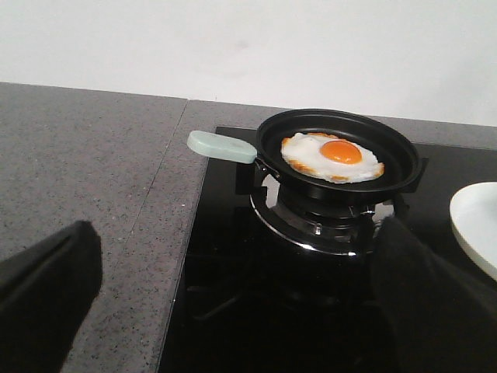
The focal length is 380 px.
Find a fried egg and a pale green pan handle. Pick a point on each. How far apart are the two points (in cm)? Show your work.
Fried egg: pixel (330, 158), depth ≈ 39.4 cm
Pale green pan handle: pixel (213, 145), depth ≈ 31.5 cm
Offset across the image ≈ 11.4 cm
Depth offset = 39.4 - 31.5 = 7.9 cm
Distance = √(offset across the image² + depth offset²) = √(11.4² + 7.9²) = 13.9 cm
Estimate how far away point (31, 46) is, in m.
0.64
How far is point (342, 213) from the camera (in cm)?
39.2
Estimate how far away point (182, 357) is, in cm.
28.5
